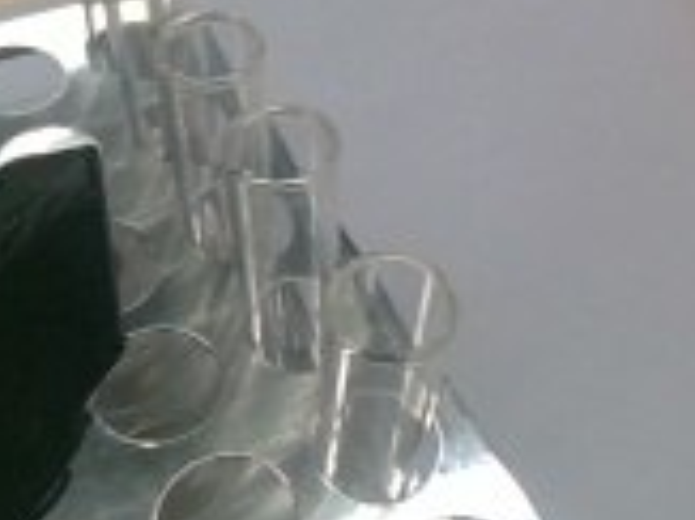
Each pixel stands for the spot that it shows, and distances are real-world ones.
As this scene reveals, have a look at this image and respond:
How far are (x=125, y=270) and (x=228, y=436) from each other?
33 mm

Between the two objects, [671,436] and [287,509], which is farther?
[671,436]

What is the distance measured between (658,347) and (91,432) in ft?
0.519

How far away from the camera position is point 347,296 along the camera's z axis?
0.511ft

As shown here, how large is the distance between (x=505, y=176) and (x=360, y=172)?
0.143 feet

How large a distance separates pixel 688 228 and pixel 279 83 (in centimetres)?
13.2

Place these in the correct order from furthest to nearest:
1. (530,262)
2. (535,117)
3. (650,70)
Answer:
(650,70) > (535,117) > (530,262)

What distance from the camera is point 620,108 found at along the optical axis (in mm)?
297

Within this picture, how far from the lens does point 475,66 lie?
301 mm

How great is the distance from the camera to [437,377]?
0.149m

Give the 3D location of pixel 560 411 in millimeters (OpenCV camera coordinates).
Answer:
(53, 37, 229)

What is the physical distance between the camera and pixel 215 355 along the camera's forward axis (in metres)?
0.146

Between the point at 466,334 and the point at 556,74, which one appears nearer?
the point at 466,334

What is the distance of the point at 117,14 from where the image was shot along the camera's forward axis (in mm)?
159

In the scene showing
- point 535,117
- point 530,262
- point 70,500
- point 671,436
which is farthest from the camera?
point 535,117

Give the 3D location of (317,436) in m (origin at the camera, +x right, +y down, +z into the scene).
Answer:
(-0.004, 0.025, 0.140)

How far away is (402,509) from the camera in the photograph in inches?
5.30

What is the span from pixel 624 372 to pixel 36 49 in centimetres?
15.8

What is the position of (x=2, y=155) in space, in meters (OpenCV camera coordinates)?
(-0.058, -0.018, 0.165)

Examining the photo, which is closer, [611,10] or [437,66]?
[437,66]

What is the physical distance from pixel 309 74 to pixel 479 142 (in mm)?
58

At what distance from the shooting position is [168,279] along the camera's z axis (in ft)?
0.503

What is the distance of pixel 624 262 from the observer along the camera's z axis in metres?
0.259
